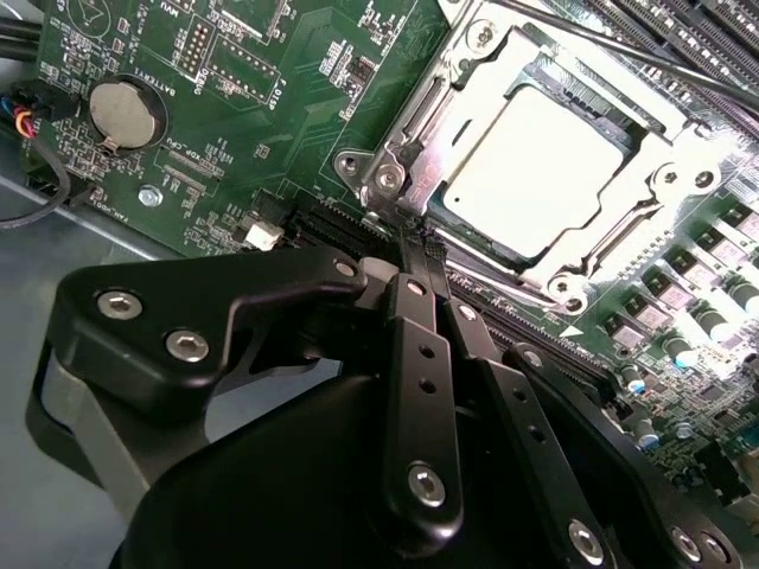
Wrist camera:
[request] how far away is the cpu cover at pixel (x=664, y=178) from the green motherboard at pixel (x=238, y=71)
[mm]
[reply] 130 millimeters.
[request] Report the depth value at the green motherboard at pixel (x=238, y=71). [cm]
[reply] 13.7 centimeters.
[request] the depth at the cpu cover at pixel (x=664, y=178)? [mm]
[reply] 139 millimeters.
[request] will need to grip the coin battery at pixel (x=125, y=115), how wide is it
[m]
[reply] 0.023 meters.
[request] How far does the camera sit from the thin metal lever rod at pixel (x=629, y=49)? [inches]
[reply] 4.9 inches.
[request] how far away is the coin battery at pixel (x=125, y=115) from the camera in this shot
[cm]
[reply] 14.0 centimeters.
